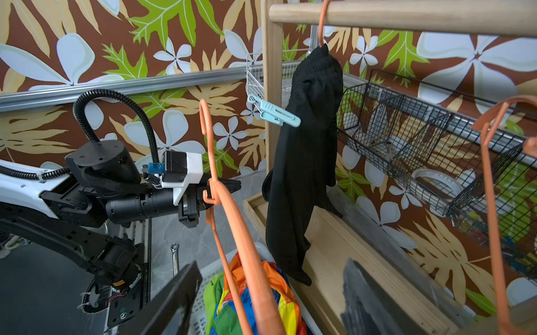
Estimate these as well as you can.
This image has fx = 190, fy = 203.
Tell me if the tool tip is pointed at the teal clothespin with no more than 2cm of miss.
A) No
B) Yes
A)
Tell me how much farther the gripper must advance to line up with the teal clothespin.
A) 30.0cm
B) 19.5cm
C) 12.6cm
B)
